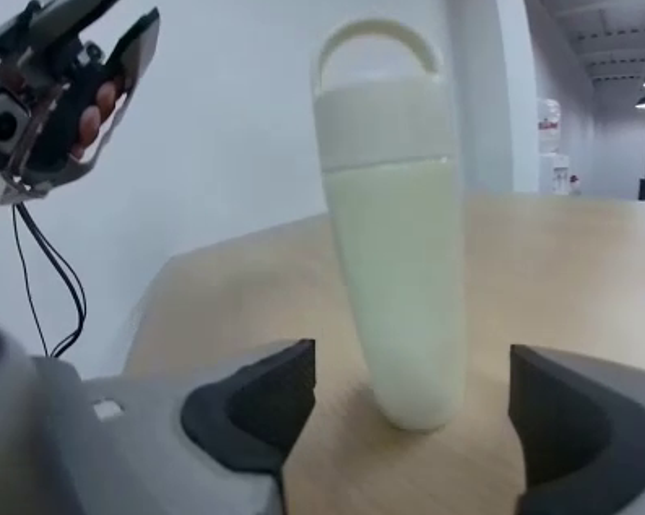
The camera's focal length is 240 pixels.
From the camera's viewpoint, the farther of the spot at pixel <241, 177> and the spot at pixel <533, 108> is the spot at pixel <533, 108>.
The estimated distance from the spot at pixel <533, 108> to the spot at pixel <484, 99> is 17 inches.
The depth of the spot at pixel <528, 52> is 33 inches.
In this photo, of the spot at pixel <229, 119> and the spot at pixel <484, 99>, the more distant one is the spot at pixel <484, 99>.
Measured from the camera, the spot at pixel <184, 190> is 27 inches away.
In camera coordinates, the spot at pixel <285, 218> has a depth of 33 inches.
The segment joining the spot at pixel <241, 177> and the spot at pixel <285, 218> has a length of 7 inches.
